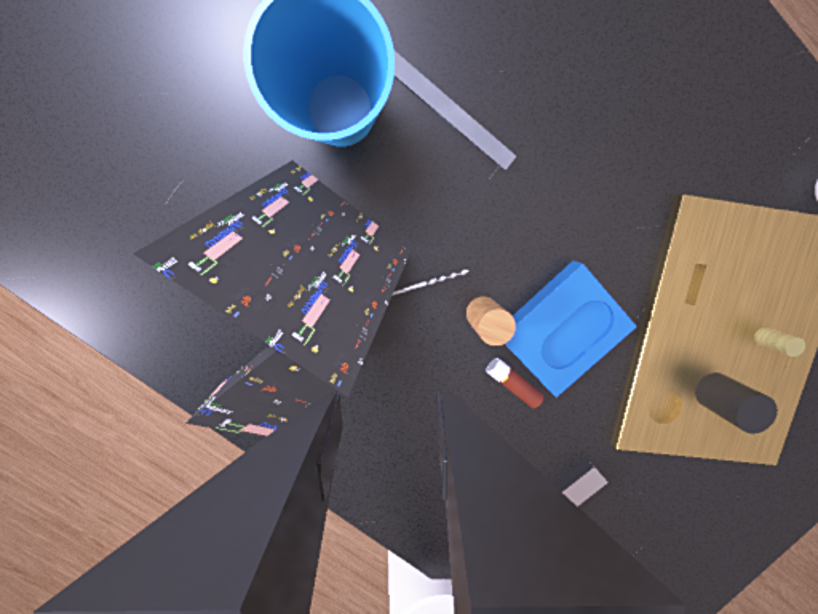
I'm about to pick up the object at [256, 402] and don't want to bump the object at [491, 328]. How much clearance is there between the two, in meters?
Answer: 0.112
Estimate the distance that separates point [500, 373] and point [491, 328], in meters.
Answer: 0.057
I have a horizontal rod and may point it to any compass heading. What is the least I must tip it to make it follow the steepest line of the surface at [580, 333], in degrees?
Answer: 0
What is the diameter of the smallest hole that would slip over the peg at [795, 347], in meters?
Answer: 0.015
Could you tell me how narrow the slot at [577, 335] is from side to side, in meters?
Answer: 0.032
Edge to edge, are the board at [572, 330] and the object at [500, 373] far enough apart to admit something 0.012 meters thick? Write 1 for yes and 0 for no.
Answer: 0
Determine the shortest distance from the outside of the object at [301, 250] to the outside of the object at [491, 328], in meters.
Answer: 0.062
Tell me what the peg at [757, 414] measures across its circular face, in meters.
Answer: 0.031
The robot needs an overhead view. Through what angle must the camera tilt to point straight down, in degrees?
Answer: 13
